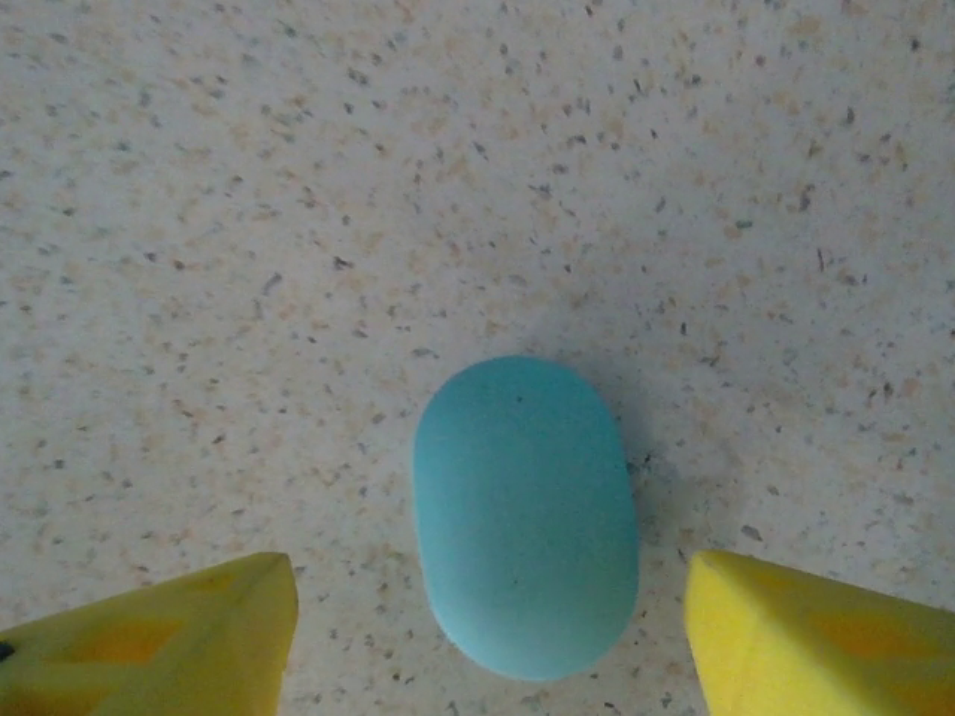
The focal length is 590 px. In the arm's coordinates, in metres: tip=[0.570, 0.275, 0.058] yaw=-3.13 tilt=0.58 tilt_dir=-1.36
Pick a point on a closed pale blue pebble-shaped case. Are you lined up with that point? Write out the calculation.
Closed pale blue pebble-shaped case: pixel (525, 515)
Going straight down, the gripper lands at: (497, 562)
Error right in the image ~ 0.006 m
Error up in the image ~ 0.008 m
Image right, in the arm's axes = (cos(yaw), sin(yaw)) = (cos(-3.13), sin(-3.13)) = (-1.000, -0.012)
Image up, in the arm's axes = (-sin(yaw), cos(yaw)) = (0.012, -1.000)
Move = error right * image right + error up * image up = 0.006 * (-1.000, -0.012) + 0.008 * (0.012, -1.000) = (-0.006, -0.008) m
New position = tip + move = (0.570, 0.275) + (-0.006, -0.008) = (0.564, 0.267) m
Length of the move = sqrt((-0.006)**2 + (-0.008)**2) = 0.010 m
Lined up (within 0.02 m)? 0.010 < 0.02, so yes
